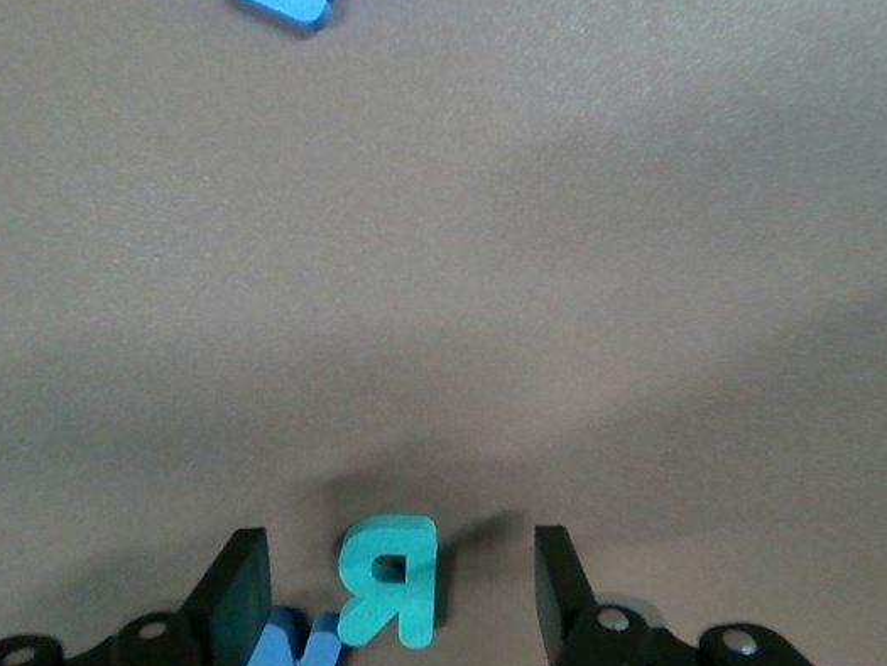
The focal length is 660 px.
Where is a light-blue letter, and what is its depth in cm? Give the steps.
Location: (386, 592)
Endpoints: (387, 516), (387, 621)
Apparent span = 621 - 516 = 105 px
True span ≈ 2.8 cm
Distance from the camera = focal length * true span / apparent span = 660 * 2.8 / 105 = 17.6 cm
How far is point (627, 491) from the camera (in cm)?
17.4
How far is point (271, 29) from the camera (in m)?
0.15
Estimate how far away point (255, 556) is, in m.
0.14
